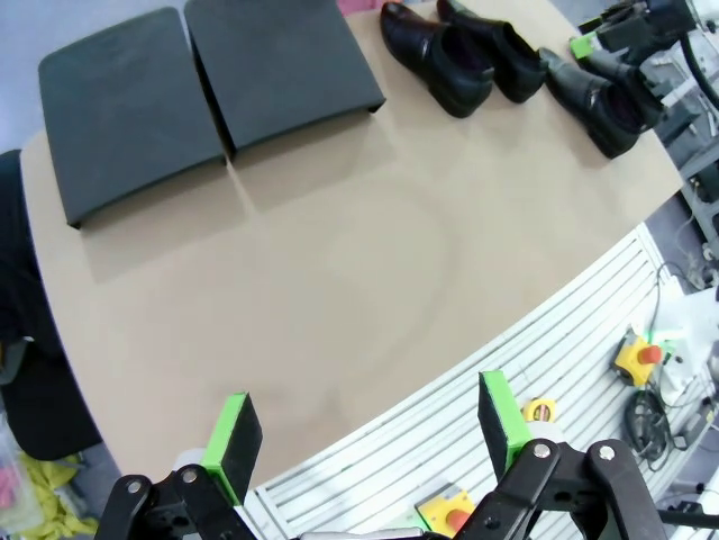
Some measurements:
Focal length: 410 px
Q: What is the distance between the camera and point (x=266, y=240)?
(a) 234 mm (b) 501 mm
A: (b) 501 mm
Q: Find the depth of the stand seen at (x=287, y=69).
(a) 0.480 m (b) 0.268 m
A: (a) 0.480 m
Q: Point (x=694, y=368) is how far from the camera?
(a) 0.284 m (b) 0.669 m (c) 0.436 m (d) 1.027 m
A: (b) 0.669 m
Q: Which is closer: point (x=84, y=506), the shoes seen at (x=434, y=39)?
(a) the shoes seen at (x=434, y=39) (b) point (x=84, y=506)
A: (a) the shoes seen at (x=434, y=39)
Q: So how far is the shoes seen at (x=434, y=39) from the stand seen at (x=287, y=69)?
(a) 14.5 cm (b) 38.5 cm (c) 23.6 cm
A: (c) 23.6 cm
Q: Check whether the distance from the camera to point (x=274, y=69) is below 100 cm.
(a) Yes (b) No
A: (a) Yes
